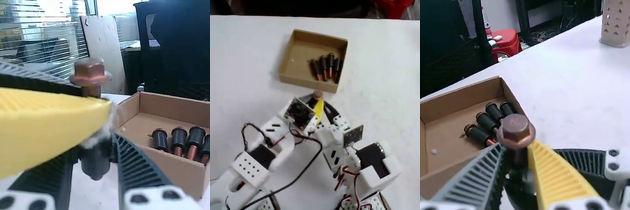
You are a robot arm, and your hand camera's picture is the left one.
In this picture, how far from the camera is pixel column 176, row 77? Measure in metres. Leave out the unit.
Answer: 0.717
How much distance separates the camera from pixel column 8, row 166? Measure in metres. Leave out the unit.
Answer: 0.061
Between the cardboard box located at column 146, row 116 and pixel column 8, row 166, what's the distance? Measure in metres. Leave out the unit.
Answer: 0.333
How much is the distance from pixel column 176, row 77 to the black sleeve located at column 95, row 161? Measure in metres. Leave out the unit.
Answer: 0.667
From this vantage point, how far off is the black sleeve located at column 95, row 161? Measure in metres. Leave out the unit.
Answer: 0.120
